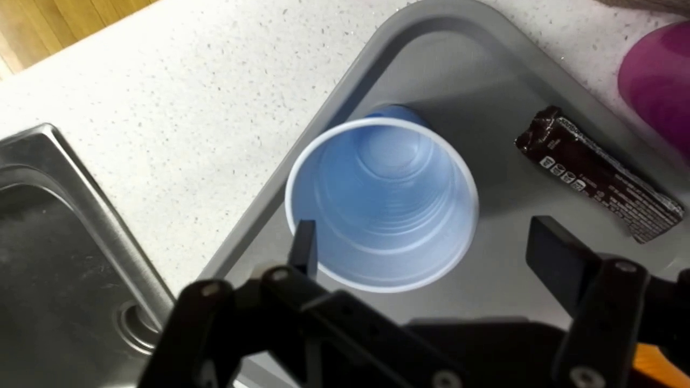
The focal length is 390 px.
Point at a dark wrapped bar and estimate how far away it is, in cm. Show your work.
Pixel: (598, 175)
Opposite edges: (530, 123), (667, 231)
Apparent size = √((667 - 530)² + (231 - 123)²) = 174 px
Physical size ≈ 12.0 cm
Distance from the camera = focal length × physical size / apparent size = 390 × 12.0 / 174 = 26.9 cm
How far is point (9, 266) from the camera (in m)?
0.607
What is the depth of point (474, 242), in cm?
32.1
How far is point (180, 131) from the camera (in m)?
0.324
